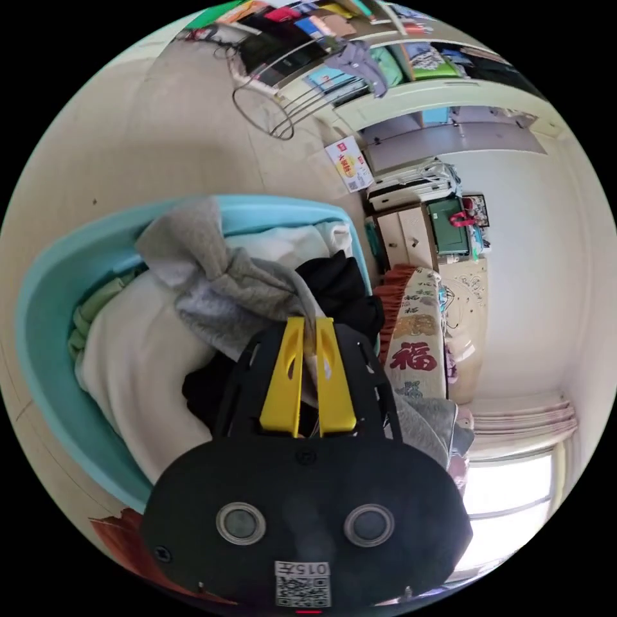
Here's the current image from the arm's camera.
camera depth of the point at (362, 170) - 110 cm
the point at (443, 239) z-depth - 134 cm
less depth (the point at (351, 182) vs the point at (460, 349)) - The point at (351, 182)
more remote of the point at (461, 316) and the point at (456, 248) - The point at (461, 316)
3D distance between the point at (443, 239) and the point at (453, 277) - 52 cm
the point at (351, 182) / the point at (362, 170) distance - 13 cm
depth at the point at (453, 277) - 161 cm
